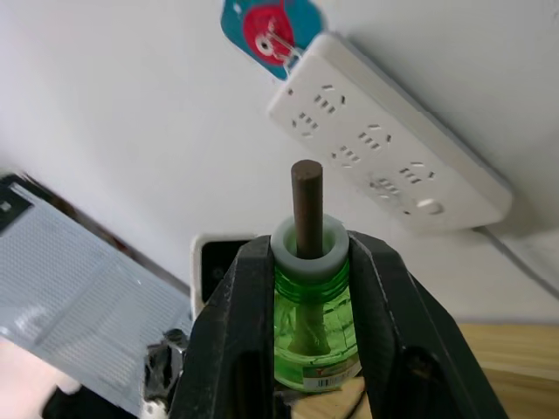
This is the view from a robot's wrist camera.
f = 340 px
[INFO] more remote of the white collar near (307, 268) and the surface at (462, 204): the surface at (462, 204)
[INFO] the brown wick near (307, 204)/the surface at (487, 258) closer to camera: the brown wick near (307, 204)
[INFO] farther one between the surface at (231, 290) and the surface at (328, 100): the surface at (328, 100)
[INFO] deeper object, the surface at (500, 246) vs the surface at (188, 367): the surface at (500, 246)
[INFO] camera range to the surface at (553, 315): 0.342 meters
